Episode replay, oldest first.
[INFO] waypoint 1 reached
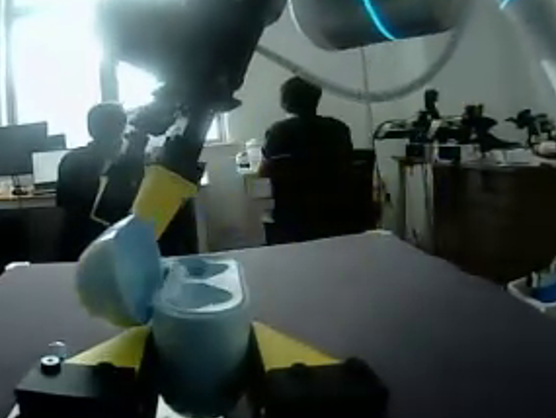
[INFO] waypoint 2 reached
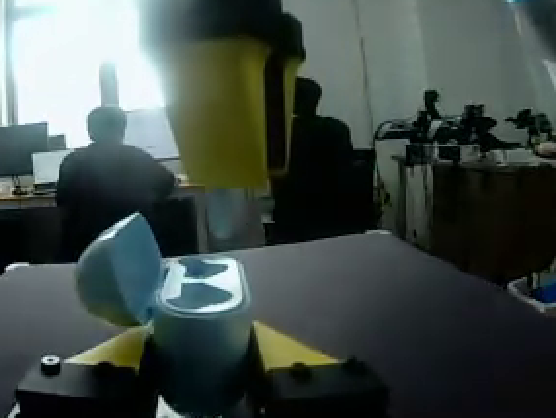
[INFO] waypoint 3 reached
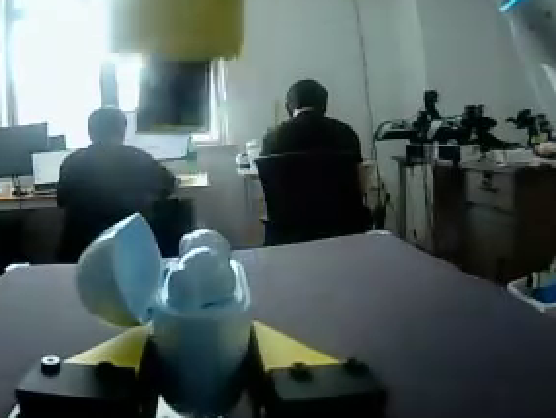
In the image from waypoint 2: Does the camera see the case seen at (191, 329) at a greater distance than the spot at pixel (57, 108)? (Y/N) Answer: N
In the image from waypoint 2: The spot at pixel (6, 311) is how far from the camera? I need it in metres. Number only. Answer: 0.426
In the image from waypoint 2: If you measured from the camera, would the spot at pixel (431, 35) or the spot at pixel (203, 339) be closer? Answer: spot at pixel (203, 339)
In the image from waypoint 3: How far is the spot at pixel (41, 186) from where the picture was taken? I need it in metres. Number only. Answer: 2.010
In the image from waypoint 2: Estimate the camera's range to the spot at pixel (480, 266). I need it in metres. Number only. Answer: 1.746
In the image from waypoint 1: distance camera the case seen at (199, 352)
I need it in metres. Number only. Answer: 0.100
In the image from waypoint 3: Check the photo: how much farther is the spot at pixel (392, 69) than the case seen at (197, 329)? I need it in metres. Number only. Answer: 2.803
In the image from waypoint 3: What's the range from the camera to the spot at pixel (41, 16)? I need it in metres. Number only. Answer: 2.306
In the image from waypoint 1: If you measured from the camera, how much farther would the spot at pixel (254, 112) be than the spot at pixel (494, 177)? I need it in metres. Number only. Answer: 1.111
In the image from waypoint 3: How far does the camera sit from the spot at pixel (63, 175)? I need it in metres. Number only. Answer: 1.559
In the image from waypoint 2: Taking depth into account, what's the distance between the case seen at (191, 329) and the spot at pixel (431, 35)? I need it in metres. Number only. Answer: 3.037
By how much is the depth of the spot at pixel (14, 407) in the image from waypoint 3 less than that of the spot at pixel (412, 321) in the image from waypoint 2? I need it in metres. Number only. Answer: 0.145
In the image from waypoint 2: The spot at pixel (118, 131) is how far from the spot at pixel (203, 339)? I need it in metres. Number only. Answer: 1.733
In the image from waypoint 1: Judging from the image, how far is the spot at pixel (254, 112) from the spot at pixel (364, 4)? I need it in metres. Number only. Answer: 2.443
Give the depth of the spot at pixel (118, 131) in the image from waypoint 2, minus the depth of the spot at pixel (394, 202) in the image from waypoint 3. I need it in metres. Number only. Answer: -1.090
